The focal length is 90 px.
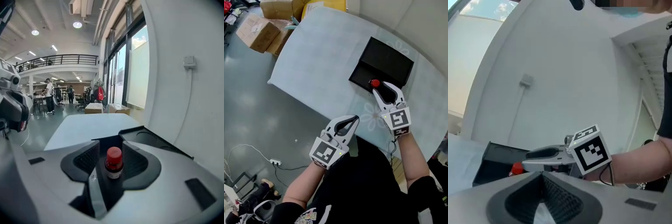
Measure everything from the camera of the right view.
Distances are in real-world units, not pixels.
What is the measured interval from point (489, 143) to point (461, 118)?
34.61 inches

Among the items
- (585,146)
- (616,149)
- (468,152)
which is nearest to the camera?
(585,146)

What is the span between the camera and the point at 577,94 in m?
0.955

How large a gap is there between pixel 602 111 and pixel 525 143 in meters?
0.952

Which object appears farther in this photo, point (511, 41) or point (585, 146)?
point (511, 41)

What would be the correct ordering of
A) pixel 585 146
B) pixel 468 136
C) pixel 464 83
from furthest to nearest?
pixel 464 83, pixel 468 136, pixel 585 146

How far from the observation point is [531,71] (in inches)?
28.65

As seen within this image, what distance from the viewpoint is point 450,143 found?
26.5 centimetres

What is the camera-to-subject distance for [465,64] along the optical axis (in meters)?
0.683

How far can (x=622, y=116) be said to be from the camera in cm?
142.0

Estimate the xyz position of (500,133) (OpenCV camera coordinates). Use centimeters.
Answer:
(-45.6, 16.1, 62.4)

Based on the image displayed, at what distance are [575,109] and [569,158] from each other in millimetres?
787

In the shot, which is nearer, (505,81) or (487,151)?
(487,151)

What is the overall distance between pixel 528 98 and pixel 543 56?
393 mm

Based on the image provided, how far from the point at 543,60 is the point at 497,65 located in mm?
378

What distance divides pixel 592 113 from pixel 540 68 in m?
0.715

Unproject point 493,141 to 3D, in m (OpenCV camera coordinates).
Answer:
(-0.512, 0.226, 0.596)

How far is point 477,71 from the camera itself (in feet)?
1.683

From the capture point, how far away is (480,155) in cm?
31.6

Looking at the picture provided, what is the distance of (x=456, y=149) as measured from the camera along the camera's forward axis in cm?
26.2

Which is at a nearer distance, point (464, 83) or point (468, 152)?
point (468, 152)

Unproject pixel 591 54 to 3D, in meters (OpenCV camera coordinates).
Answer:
(0.369, -0.646, 1.035)

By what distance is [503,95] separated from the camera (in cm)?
63.2
